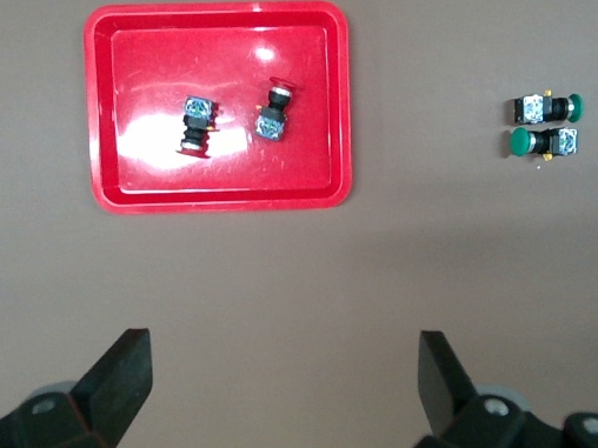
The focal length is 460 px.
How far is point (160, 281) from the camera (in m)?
0.62
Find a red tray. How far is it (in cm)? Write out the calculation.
Pixel: (152, 54)
Endpoints: (89, 110), (349, 103)
Apparent size = sqrt((349 - 89)^2 + (110 - 103)^2) = 260 px
True size: about 33.1 cm
Depth = focal length * true size / apparent size = 460 * 33.1 / 260 = 58.6 cm
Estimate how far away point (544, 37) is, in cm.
61.7
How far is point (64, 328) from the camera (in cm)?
61.9
